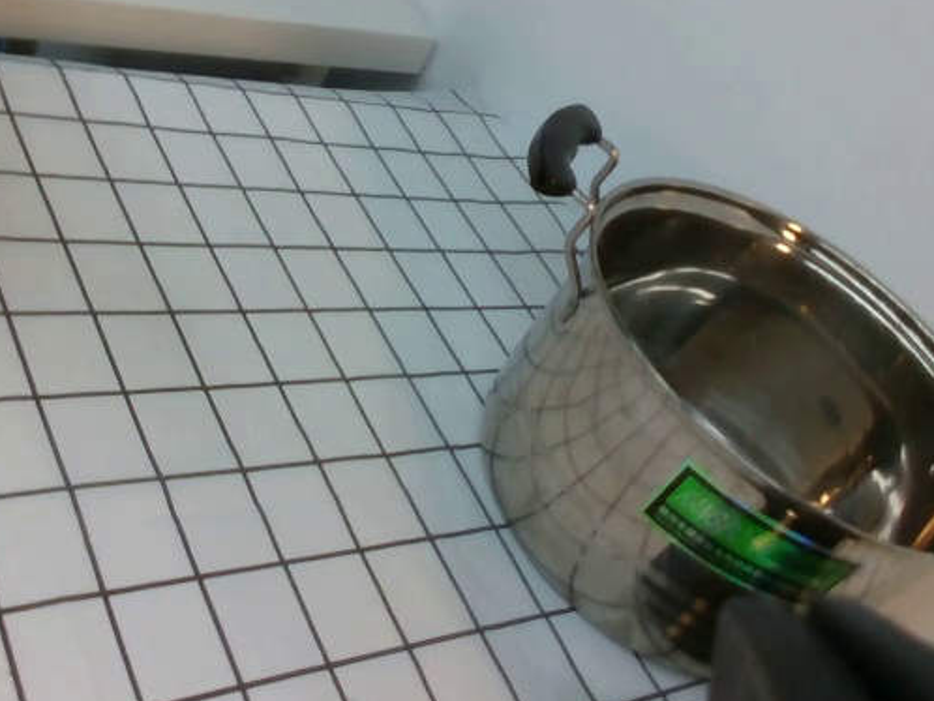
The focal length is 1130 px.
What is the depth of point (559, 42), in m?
0.814
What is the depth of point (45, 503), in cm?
45.7
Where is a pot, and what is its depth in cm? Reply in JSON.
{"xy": [777, 392], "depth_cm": 64.5}
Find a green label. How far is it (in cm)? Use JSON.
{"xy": [745, 546], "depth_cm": 46.5}
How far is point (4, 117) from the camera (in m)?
0.616
